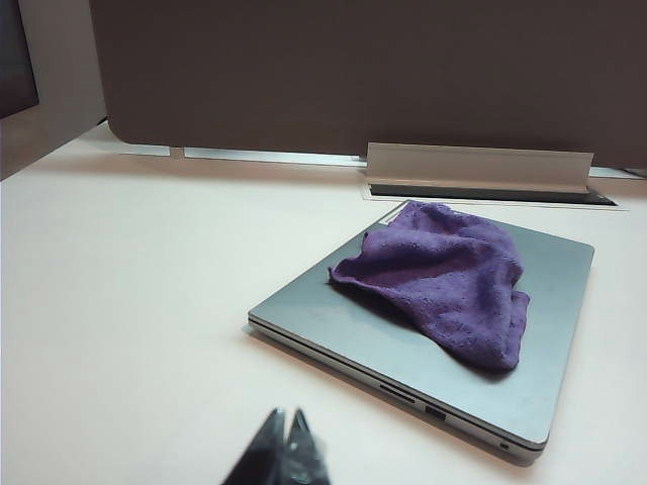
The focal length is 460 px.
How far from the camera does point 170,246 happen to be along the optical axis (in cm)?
50.7

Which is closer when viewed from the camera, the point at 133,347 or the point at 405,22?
the point at 133,347

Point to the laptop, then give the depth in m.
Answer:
(334, 314), 0.374 m

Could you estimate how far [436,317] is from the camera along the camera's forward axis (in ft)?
1.178

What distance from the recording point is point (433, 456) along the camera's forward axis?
0.935ft

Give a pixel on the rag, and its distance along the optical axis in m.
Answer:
(445, 278), 0.392 m

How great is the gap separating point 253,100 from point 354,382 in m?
0.551

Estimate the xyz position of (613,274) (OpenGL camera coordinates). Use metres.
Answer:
(0.316, -0.035, -0.520)

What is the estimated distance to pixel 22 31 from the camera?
97.0 centimetres

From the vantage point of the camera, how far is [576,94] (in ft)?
2.478

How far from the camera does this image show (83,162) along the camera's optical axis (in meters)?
0.755

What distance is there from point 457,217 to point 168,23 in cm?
51.7

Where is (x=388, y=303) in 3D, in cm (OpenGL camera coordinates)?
(4.9, -5.2, -39.5)

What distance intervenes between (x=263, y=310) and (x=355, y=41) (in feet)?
1.646

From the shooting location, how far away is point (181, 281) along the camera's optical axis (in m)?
0.445

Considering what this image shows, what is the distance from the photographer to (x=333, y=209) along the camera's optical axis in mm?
628

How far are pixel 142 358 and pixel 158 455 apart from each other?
3.63 inches

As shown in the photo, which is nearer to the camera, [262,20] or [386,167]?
[262,20]

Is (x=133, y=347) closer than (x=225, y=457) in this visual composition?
No
